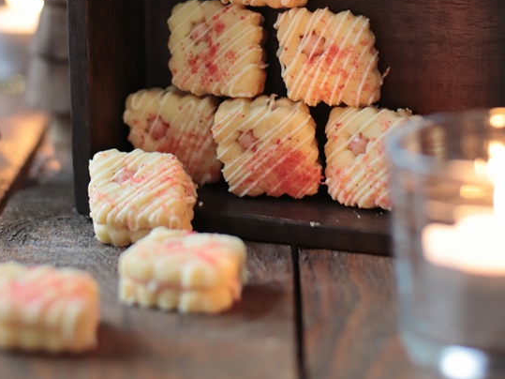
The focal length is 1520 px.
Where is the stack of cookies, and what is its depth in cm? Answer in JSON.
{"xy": [239, 77], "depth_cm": 56.9}
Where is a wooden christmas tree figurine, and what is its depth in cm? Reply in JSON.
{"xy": [54, 6], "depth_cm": 65.3}
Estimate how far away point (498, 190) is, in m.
0.449
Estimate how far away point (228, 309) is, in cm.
48.9
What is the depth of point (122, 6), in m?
0.585
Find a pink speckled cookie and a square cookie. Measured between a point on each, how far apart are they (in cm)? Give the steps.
Pink speckled cookie: at (37, 309), depth: about 46.2 cm
Square cookie: at (184, 271), depth: about 48.3 cm
Offset across the image: about 4.5 cm
Depth offset = 48.3 - 46.2 = 2.1 cm
Total distance = sqrt(offset across the image^2 + depth offset^2) = sqrt(4.5^2 + 2.1^2) = 5.0 cm
